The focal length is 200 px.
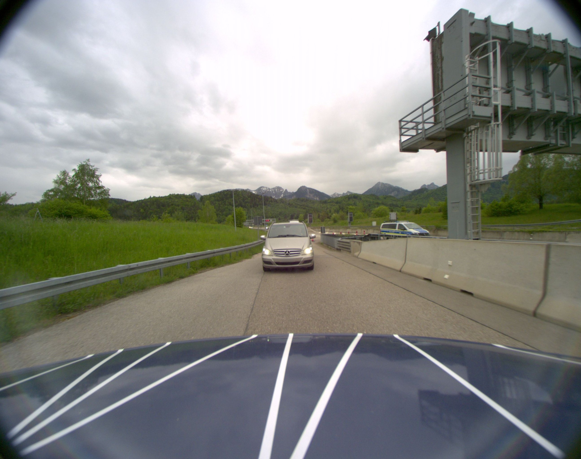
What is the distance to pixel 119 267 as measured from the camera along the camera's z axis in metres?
6.94

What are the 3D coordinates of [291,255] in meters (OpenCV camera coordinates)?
(0.00, 0.81, 6.91)

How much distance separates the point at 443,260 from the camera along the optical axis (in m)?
5.19

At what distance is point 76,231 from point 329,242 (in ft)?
52.0

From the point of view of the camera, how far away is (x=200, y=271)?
867 centimetres

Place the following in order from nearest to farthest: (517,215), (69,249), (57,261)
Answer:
(57,261) < (69,249) < (517,215)

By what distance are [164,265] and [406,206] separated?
67.3 metres

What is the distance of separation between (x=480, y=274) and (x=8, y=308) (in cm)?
837

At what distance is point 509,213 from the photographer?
124 ft

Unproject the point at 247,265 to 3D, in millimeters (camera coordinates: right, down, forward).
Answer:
(-2111, 1618, 9692)

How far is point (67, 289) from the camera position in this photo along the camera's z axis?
3883 mm

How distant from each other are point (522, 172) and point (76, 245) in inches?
2331

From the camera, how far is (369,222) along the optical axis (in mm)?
72426

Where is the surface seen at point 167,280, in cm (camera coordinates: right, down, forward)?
(-405, 158, 666)

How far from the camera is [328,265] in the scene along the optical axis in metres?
9.02

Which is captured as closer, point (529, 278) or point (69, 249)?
point (529, 278)

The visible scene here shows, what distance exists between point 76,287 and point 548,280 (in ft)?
27.2

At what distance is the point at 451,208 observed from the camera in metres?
7.74

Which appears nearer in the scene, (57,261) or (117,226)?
(57,261)

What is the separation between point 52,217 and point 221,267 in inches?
620

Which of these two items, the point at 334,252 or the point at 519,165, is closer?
the point at 334,252

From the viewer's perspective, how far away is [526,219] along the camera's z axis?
3279cm

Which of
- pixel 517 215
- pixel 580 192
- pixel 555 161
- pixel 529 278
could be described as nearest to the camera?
pixel 529 278
